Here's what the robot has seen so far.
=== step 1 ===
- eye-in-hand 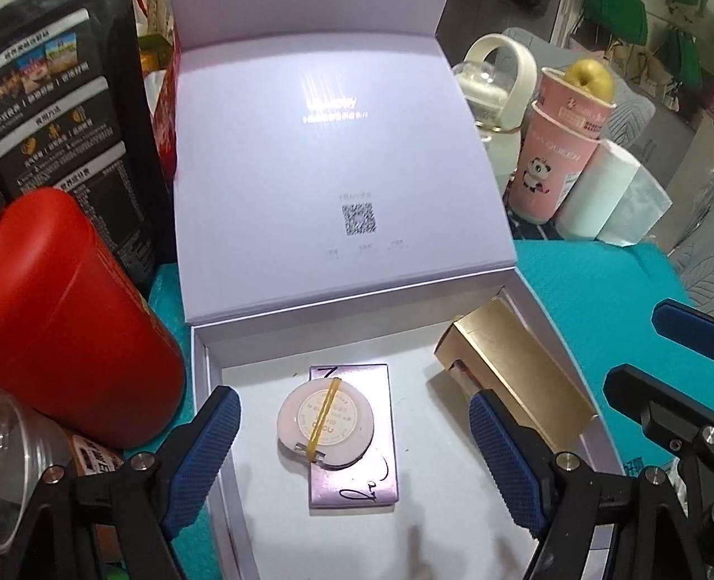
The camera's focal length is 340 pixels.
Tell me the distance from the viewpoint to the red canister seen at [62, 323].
10.4 cm

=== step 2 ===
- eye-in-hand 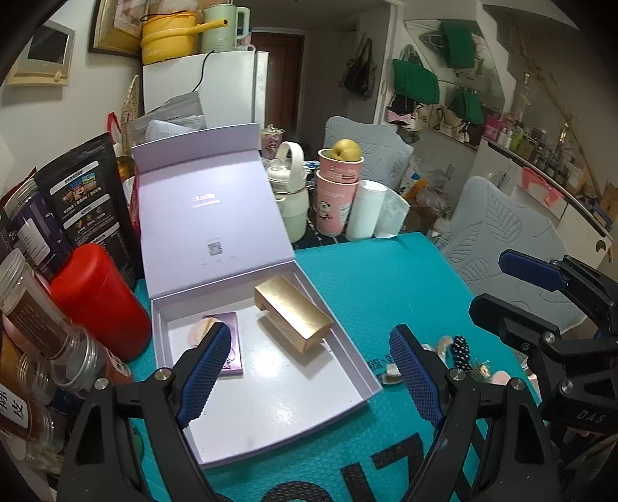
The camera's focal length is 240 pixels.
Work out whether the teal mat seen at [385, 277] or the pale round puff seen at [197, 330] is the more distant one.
the teal mat

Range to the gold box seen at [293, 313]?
27.7 cm

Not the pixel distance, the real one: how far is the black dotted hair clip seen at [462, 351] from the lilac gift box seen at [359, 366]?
18.2 cm

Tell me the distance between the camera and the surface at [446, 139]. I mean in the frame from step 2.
174.3 cm

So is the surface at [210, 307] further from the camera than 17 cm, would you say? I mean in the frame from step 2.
yes

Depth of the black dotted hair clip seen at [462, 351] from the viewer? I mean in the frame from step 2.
28.9 cm

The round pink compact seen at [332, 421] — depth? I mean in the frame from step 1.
17.9 cm

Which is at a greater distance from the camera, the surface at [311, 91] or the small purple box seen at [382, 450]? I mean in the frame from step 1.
the surface at [311, 91]

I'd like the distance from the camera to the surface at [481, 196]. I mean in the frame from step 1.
22.7 cm

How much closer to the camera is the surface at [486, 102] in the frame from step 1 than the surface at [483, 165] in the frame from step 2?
98.3 cm

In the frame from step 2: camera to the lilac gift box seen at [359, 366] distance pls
25.2 cm

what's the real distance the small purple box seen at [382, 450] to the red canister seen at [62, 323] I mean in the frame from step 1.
17.9 cm

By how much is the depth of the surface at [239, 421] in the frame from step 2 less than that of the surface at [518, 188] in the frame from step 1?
13.3 cm

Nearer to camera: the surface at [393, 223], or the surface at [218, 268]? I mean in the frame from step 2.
the surface at [218, 268]

